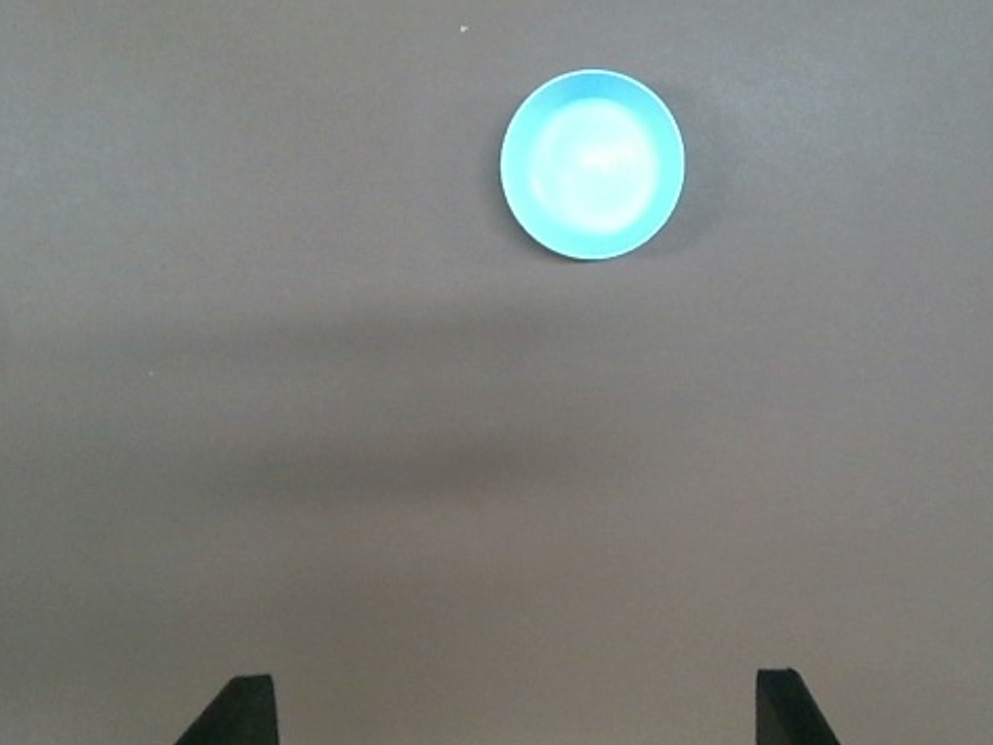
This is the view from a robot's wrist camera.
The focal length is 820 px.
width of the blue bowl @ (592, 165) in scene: 12 centimetres
